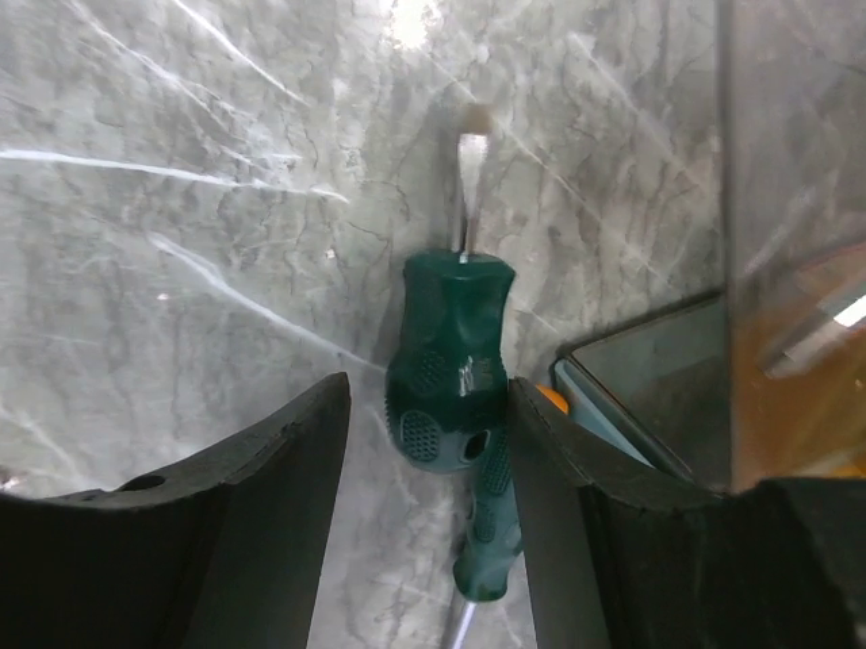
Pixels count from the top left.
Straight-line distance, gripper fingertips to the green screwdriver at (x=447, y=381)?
0.5 in
